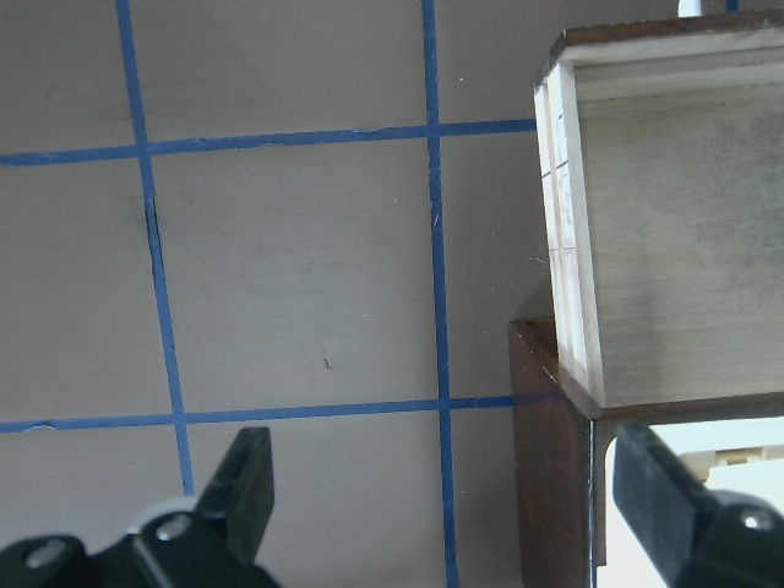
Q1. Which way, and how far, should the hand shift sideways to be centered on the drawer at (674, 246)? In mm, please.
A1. Right: 158 millimetres.

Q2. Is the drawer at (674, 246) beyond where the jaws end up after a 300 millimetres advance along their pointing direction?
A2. Nope.

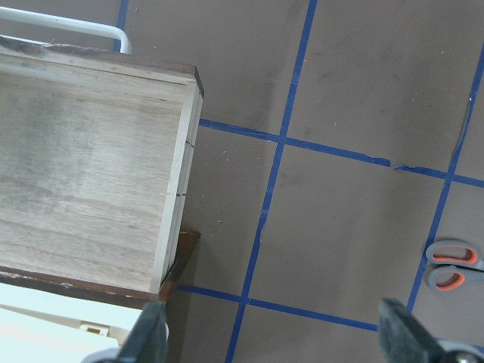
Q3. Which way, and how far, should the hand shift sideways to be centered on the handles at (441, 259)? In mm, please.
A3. Right: 263 millimetres.

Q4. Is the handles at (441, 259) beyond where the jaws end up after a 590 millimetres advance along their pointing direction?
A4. Nope.

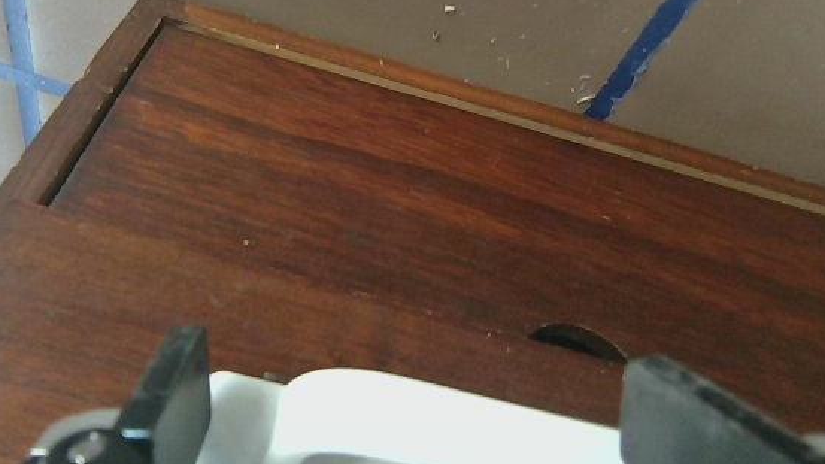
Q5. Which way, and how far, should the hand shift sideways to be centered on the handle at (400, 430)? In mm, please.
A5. Left: 3 millimetres.

